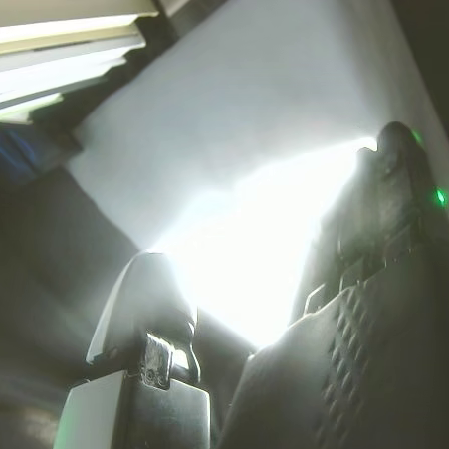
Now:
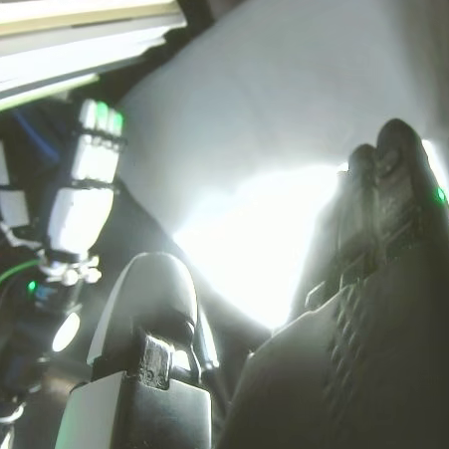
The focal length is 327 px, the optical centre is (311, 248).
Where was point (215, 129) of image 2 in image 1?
[182, 142]
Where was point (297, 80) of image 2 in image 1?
[257, 92]
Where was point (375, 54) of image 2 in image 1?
[328, 66]
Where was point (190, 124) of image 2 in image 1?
[158, 139]
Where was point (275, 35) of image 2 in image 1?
[233, 51]
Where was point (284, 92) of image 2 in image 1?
[246, 104]
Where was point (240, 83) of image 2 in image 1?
[203, 97]
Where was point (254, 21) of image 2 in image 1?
[213, 39]
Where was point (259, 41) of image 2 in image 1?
[219, 57]
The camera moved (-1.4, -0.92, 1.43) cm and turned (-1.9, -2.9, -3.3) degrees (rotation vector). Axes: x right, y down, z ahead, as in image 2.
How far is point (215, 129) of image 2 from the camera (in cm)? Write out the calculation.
Match in image 1: (182, 142)
Lens distortion: small
With the camera's turn undone = (182, 142) rotated by (1.9, 2.9, 3.3) degrees = (206, 125)
Disparity in x = 206 - 215 = -9 px, too small to triangulate
Depth by eye ≈ 35.9 cm
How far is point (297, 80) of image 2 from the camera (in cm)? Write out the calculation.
Match in image 1: (257, 92)
Lens distortion: small
With the camera's turn undone = (257, 92) rotated by (1.9, 2.9, 3.3) degrees = (283, 77)
Disparity in x = 283 - 297 = -14 px
Pixels from centre = 283 - 311 = -28 px
Depth = (focal length · move right - pixels from centre · move ahead) / disparity = (327 · (-1.4) - (-28) · 1.43) / (-14) = (-457.8 - (-40.04)) / (-14) = -417.76 / (-14) = 29.8 cm
